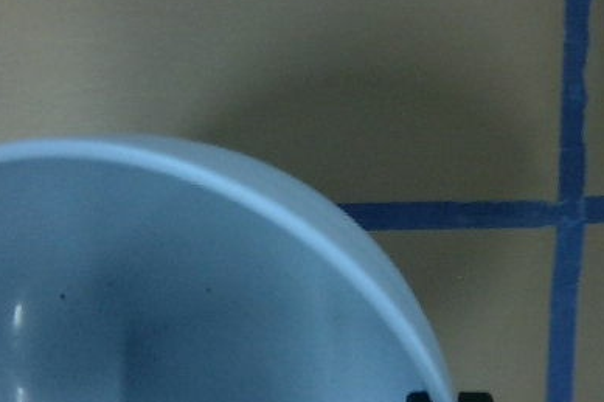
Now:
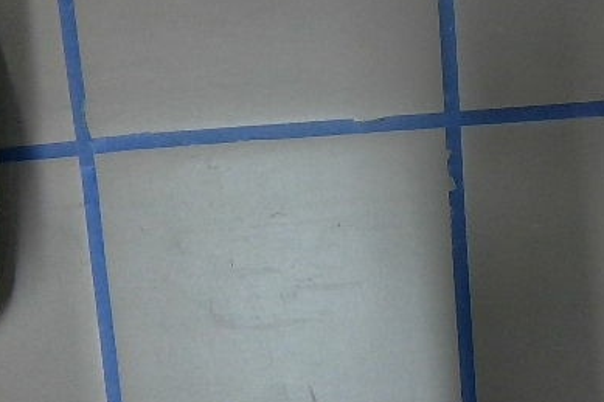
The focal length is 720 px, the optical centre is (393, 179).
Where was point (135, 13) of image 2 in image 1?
out of view
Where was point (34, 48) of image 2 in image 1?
out of view
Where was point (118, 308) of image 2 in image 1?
out of view
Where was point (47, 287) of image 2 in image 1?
out of view
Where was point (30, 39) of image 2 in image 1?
out of view
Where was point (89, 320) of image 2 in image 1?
out of view
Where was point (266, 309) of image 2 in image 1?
out of view
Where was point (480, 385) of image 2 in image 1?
out of view
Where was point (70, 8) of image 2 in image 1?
out of view
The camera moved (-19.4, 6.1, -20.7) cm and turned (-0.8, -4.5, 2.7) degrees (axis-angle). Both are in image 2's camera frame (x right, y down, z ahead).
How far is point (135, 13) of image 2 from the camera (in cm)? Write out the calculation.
Same point in image 1: out of view, so can't triangulate
Estimated depth ≈ 46.1 cm
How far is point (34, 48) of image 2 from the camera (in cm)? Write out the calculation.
Same point in image 1: out of view, so can't triangulate
Estimated depth ≈ 46.4 cm
